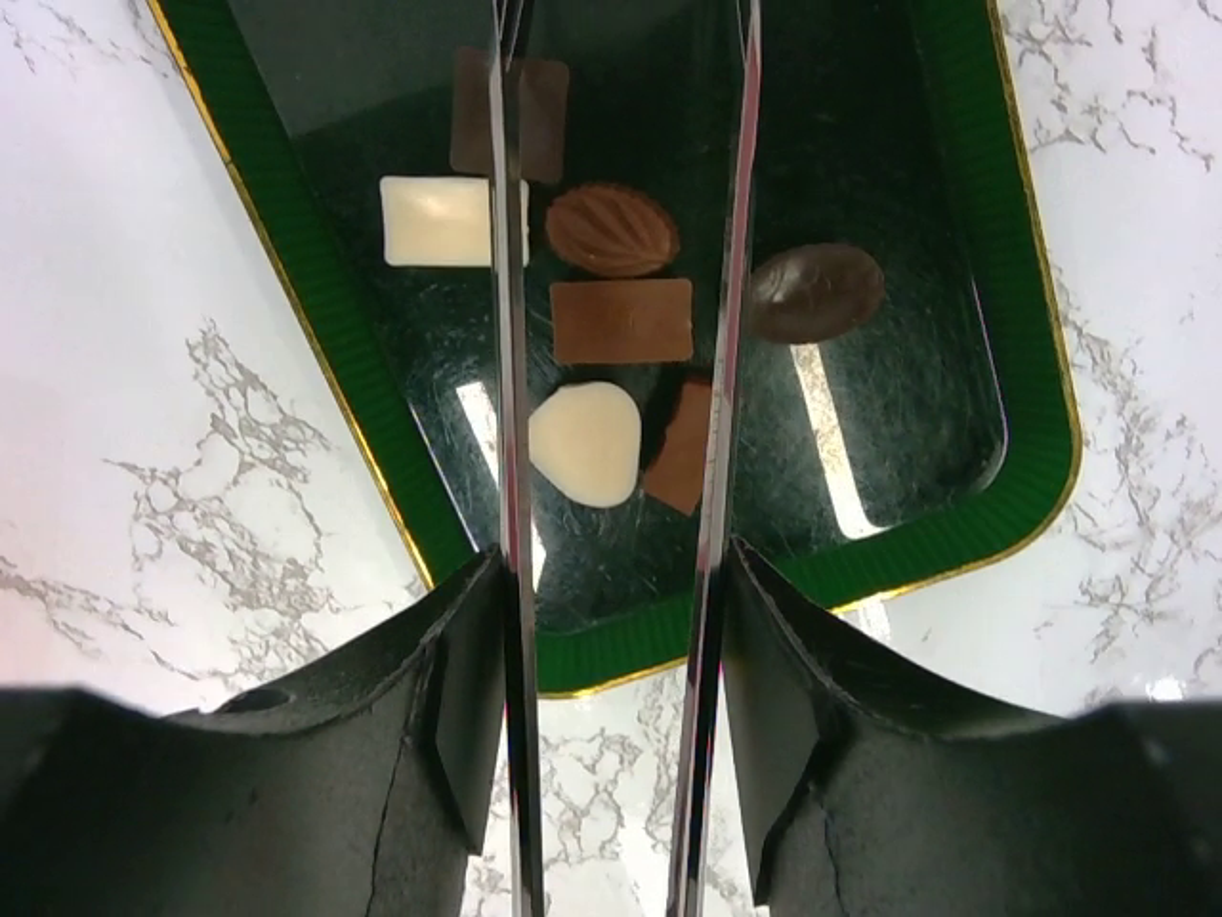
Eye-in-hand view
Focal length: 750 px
distance from the tray near (909, 447) to the brown chocolate near (604, 319): 4 inches
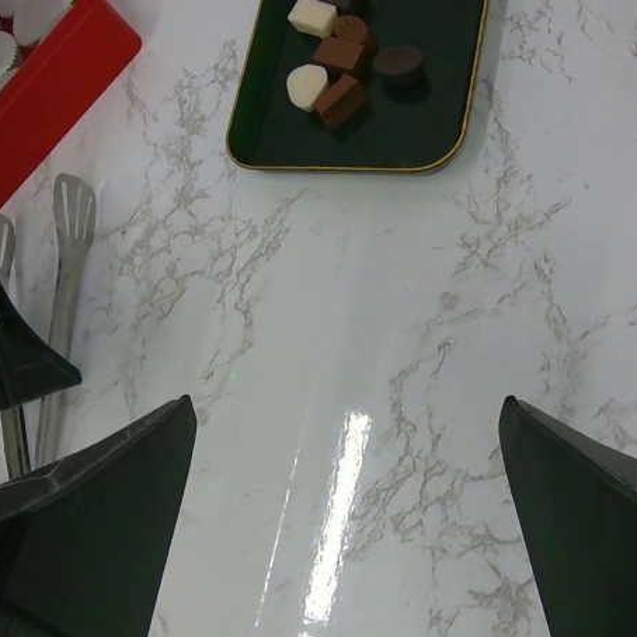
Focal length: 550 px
distance from the red box near (68, 70) to the brown chocolate near (345, 97): 10 inches
